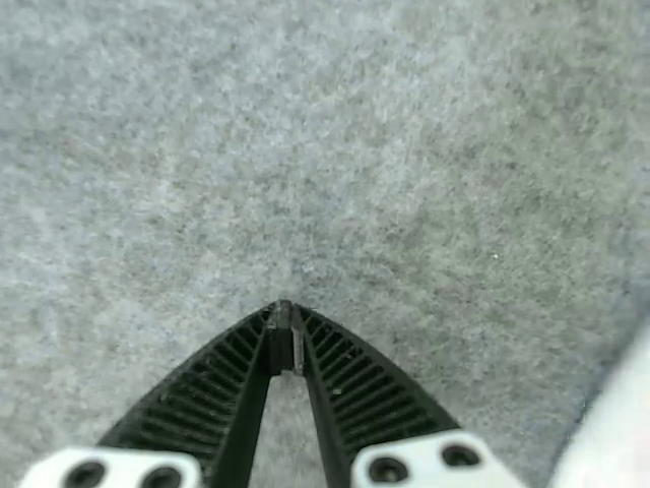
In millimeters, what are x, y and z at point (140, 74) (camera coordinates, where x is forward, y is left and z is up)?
(114, 43, 40)

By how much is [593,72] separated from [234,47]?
90mm

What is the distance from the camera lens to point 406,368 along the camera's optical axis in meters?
0.128

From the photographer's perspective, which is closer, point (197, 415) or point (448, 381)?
point (197, 415)

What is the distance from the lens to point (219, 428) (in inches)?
3.31

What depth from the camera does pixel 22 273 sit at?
121 mm

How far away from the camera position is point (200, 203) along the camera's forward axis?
11.9 cm

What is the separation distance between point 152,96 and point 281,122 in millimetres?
32

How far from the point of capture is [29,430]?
0.128 metres

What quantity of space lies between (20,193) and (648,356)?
0.174 metres

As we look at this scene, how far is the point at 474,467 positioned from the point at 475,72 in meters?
0.089

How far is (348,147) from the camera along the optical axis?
11.8 cm

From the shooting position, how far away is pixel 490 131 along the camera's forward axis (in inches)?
4.63

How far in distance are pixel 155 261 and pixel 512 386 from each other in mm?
103

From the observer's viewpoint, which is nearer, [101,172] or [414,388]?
[414,388]

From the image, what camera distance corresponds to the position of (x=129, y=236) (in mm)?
120

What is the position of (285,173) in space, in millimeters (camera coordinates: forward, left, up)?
(118, 7, 17)

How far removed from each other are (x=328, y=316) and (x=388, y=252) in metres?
0.024

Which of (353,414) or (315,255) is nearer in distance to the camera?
(353,414)

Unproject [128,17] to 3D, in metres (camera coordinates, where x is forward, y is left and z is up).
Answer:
(0.112, 0.045, 0.053)

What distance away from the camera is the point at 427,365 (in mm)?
128
